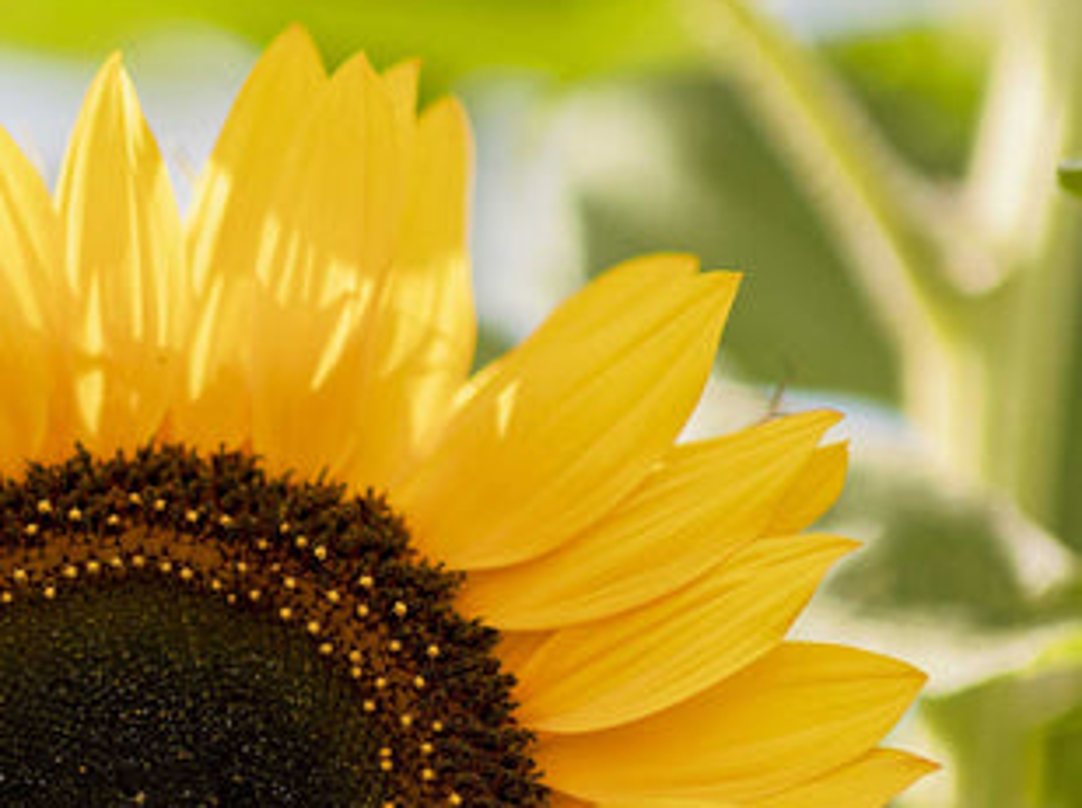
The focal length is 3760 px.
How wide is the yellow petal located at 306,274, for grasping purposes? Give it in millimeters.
16mm

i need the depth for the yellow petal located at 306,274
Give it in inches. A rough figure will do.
15in

